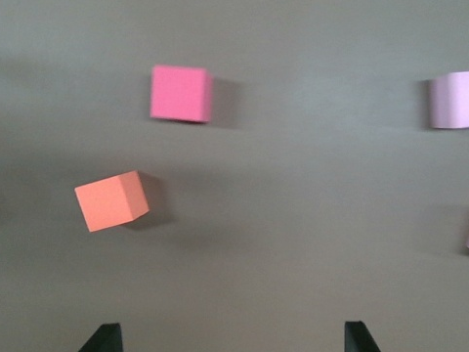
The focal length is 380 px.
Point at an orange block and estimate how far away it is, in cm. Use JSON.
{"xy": [112, 201], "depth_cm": 45.9}
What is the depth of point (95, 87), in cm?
50.3
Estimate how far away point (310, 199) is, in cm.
50.9
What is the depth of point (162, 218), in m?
0.526
